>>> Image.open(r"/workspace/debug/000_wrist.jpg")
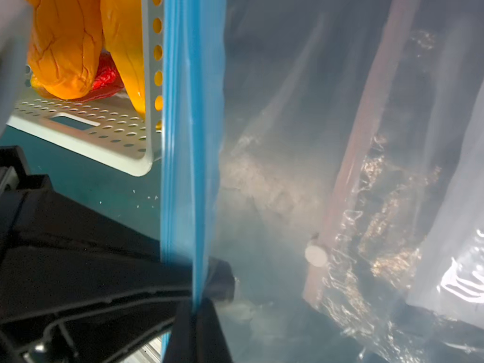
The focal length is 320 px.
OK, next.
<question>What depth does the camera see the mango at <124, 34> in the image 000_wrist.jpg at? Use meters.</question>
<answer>0.190</answer>
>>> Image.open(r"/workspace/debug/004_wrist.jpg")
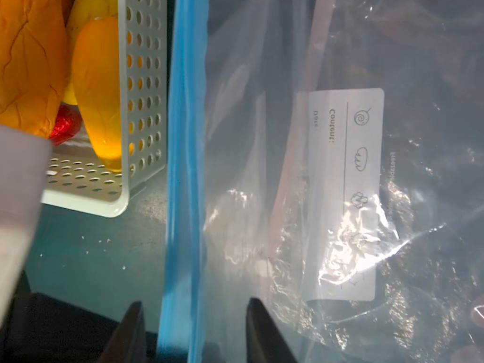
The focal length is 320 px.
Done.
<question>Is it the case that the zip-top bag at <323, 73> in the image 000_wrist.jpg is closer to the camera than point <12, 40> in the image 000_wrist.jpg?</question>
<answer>No</answer>
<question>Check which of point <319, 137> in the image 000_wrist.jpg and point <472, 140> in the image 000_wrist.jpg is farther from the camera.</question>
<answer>point <319, 137> in the image 000_wrist.jpg</answer>
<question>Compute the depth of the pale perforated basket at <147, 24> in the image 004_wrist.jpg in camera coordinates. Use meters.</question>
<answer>0.215</answer>
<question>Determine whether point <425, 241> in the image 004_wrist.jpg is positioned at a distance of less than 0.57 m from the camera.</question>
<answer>Yes</answer>
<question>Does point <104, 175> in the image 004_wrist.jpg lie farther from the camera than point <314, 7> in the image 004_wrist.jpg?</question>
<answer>Yes</answer>
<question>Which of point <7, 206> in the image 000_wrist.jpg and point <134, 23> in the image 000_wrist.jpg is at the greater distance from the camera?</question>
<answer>point <134, 23> in the image 000_wrist.jpg</answer>
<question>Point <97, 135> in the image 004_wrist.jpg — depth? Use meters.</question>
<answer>0.239</answer>
